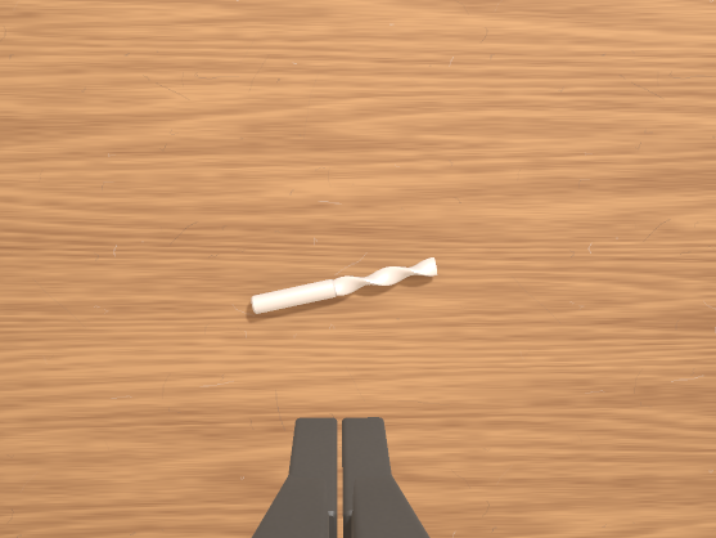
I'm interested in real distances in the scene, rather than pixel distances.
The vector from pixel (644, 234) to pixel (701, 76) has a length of 0.057 m.
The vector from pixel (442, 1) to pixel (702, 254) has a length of 0.123 m.
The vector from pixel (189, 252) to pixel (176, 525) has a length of 0.092 m.
